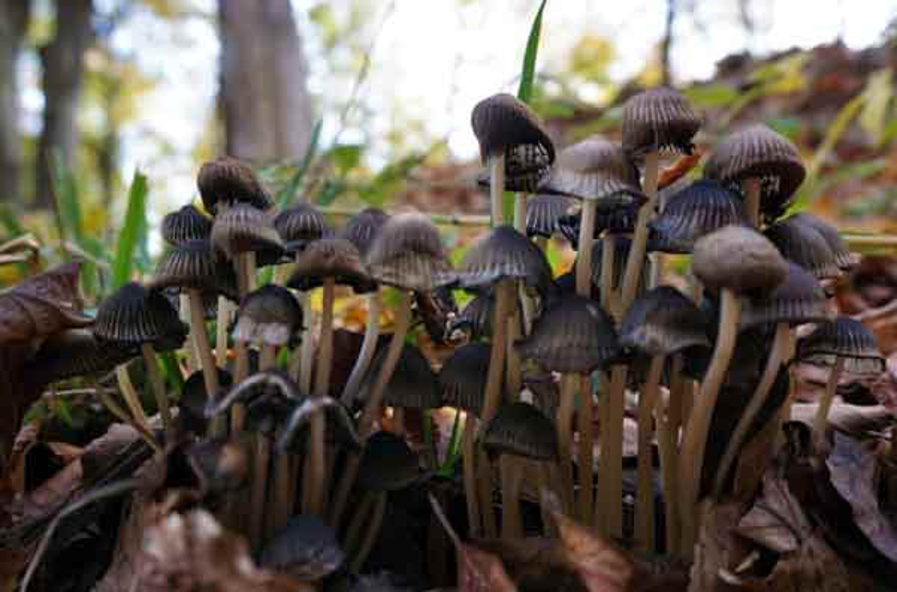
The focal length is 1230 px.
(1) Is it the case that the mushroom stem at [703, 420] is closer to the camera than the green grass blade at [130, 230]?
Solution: Yep
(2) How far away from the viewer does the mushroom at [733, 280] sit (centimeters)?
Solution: 25.6 centimeters
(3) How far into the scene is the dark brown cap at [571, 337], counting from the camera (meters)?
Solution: 0.274 meters
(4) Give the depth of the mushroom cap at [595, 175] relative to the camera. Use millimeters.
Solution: 281 millimeters
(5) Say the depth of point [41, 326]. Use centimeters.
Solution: 30.9 centimeters
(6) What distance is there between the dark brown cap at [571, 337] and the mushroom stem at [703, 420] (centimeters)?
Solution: 4.0 centimeters
